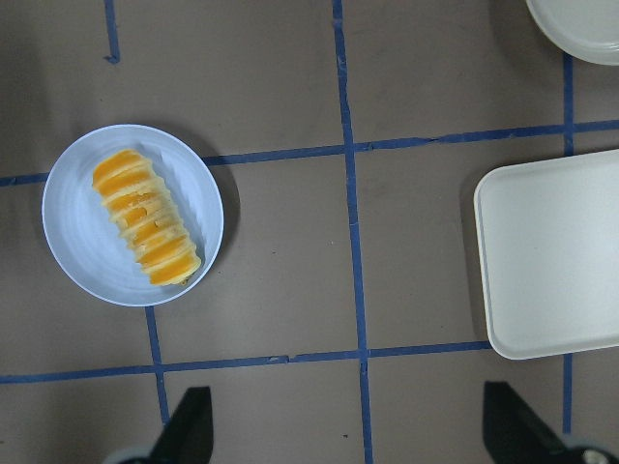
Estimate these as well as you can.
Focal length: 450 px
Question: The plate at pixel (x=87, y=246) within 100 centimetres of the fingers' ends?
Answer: yep

